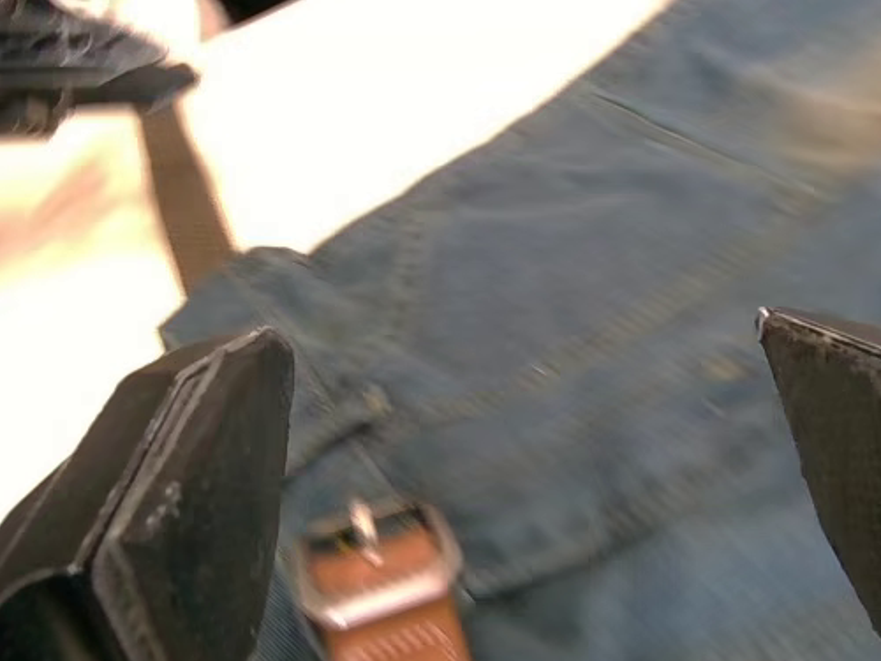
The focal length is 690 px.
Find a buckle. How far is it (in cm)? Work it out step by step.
Position in the image: (360, 534)
Endpoints: (294, 587), (450, 531)
Span in the image = √((450 - 294)² + (587 - 531)²) = 166 px
True span ≈ 3.8 cm
Depth = focal length · true span / span in the image = 690 · 3.8 / 166 = 15.8 cm
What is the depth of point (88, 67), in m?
0.308
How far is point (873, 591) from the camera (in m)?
0.075
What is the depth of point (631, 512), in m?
0.191
